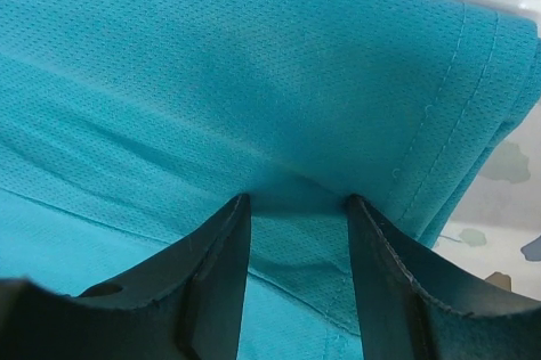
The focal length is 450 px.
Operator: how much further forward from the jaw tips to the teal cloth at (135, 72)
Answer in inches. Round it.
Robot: 1 in more.
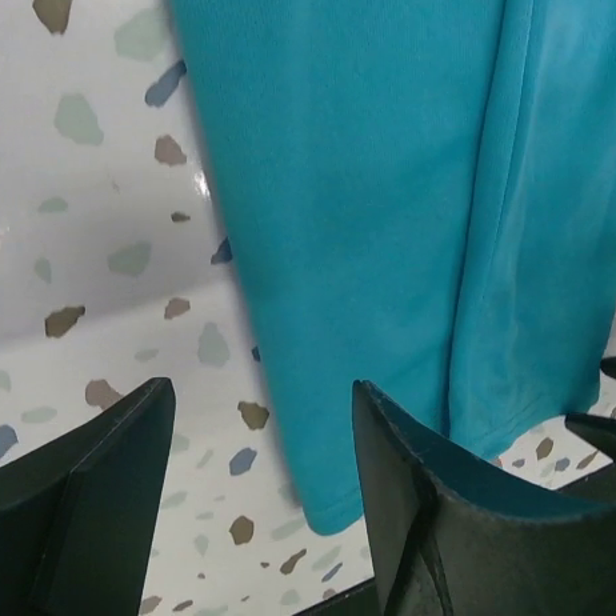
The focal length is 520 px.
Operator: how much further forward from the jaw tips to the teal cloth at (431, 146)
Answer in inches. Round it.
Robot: 4 in more.
